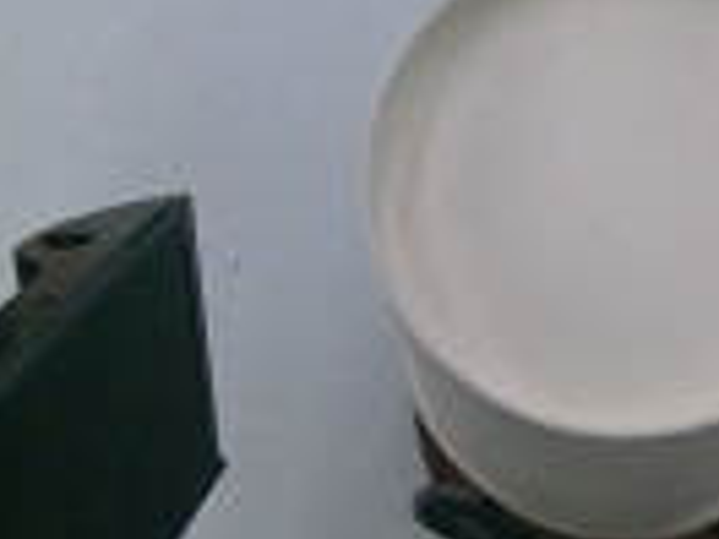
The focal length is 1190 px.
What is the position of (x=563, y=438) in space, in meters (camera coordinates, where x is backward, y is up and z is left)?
(-0.117, -0.017, -0.021)

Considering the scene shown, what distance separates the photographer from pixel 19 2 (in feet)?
1.225

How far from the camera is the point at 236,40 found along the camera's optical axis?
0.356 m

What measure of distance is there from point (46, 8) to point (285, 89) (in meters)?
0.079

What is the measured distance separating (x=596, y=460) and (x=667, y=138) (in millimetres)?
35

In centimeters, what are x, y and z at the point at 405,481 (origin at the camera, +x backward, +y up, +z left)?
(-31.9, -5.6, -1.3)

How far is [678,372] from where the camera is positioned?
11.5 centimetres

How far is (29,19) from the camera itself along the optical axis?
0.372 metres

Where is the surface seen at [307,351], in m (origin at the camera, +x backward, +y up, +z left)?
(-0.332, -0.022, 0.013)

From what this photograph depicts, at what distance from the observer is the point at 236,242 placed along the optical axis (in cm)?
34.3

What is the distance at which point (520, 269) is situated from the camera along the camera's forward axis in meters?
0.121

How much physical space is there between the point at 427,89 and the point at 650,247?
0.029 metres

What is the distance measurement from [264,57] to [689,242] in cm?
24.9

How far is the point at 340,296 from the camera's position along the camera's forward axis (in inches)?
13.12

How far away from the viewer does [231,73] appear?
1.163 ft

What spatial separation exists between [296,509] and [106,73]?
139 millimetres

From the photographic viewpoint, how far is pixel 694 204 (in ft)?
0.395
